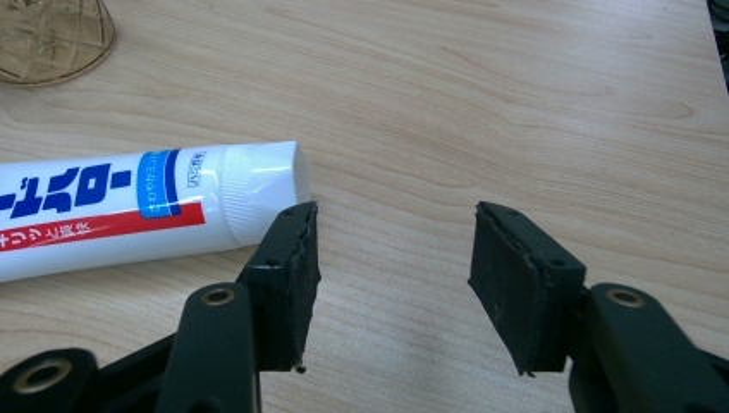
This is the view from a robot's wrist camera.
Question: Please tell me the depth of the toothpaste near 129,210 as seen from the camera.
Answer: 12.8 cm

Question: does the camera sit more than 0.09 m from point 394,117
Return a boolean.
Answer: True

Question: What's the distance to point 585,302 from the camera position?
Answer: 6.9 cm

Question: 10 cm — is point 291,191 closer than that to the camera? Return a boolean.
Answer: False

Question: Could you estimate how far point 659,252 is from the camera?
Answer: 16.0 cm

